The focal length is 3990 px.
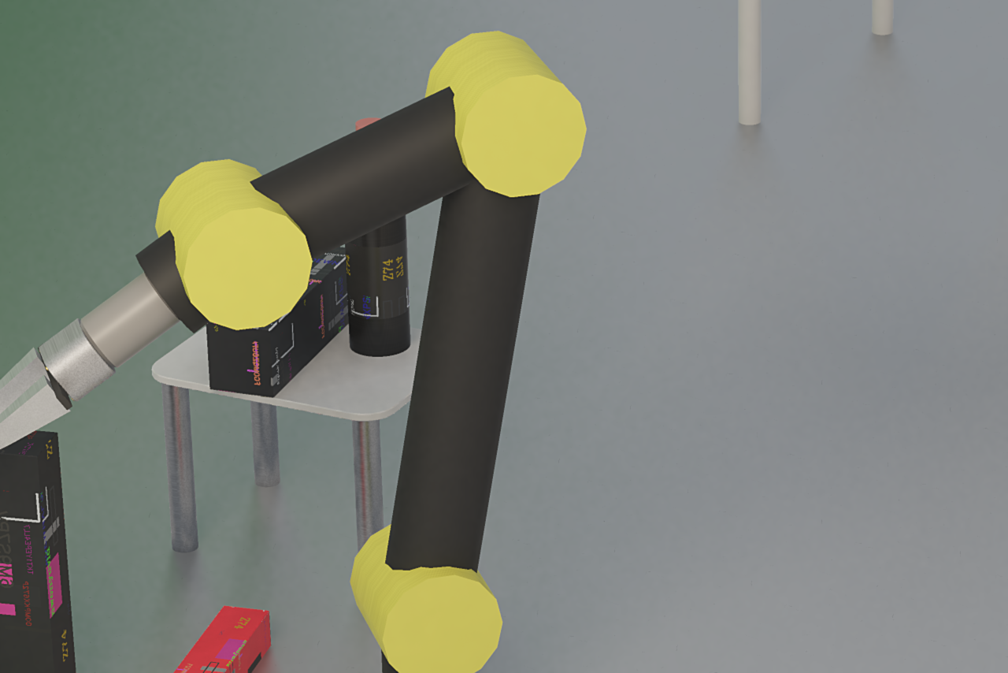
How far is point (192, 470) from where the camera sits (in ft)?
12.821

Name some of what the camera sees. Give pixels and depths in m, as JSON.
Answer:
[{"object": "box", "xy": [283, 340], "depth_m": 3.805}]

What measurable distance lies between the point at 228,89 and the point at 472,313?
6.023 ft

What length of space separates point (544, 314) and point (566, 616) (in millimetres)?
727

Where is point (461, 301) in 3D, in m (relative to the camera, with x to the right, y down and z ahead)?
(-0.036, -0.030, 3.375)

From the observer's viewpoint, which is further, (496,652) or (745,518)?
(745,518)

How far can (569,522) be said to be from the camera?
3.975 m

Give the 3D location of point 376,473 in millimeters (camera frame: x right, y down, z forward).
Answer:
(-121, 130, 3798)

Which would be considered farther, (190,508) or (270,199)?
(190,508)

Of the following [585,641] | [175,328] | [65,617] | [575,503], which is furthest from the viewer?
[175,328]

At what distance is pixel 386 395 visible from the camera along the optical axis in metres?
3.799

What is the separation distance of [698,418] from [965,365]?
0.317 metres

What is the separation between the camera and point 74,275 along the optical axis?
4.595m

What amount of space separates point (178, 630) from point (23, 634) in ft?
1.040

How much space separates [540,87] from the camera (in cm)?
329.3

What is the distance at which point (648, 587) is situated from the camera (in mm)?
3840

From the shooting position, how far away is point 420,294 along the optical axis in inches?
177.88

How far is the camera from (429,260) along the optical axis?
15.124 ft
